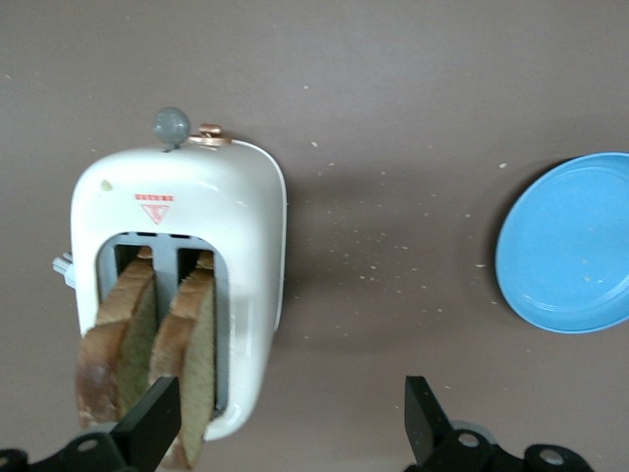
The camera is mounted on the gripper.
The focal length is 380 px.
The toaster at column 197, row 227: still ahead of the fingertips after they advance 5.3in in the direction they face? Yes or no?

no

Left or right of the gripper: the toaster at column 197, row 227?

left

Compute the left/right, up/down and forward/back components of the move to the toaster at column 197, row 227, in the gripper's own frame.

2.6in left, 2.5in up, 3.3in forward

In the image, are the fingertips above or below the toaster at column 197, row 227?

below

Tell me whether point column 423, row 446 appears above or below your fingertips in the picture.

below

